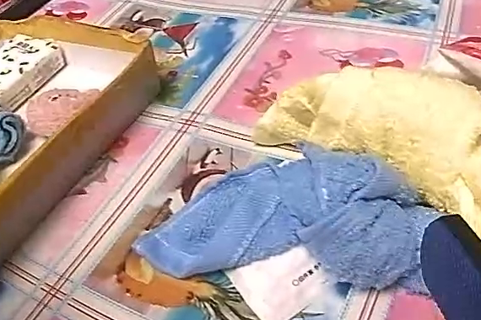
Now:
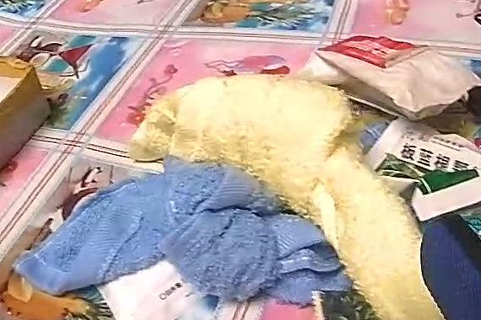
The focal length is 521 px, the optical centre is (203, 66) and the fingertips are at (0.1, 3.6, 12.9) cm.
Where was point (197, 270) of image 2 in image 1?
[344, 258]
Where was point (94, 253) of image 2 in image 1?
[230, 237]
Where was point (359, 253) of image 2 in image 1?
out of view
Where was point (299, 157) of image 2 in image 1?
[444, 152]
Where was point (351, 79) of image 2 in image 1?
[475, 79]
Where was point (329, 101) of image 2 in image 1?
[473, 100]
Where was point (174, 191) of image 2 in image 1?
[327, 178]
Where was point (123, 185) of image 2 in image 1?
[256, 169]
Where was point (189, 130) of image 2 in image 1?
[332, 118]
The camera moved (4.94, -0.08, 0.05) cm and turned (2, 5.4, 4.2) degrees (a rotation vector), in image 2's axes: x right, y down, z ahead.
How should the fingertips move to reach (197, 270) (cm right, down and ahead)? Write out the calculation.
Same point in image 1: (344, 258)
Lens distortion: too large to triangulate
Estimated depth ≈ 21.0 cm
Right of the camera ≈ -0.2 cm
Down from the camera ≈ 8.7 cm
From the fingertips = (right, down, depth) - fingertips = (-0.2, 8.7, 21.0) - (0.1, 3.6, 12.9) = (-0.3, 5.1, 8.1) cm
Would closing now pinch that exact spot? no
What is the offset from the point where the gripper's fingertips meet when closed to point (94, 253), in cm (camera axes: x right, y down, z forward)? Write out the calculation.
Same point in image 1: (230, 237)
Lens distortion: too large to triangulate
Estimated depth ≈ 24.0 cm
Right of the camera ≈ -5.3 cm
Down from the camera ≈ 9.2 cm
From the fingertips = (right, down, depth) - fingertips = (-5.3, 9.2, 24.0) - (0.1, 3.6, 12.9) = (-5.4, 5.6, 11.1) cm
Would closing now pinch that exact spot? no
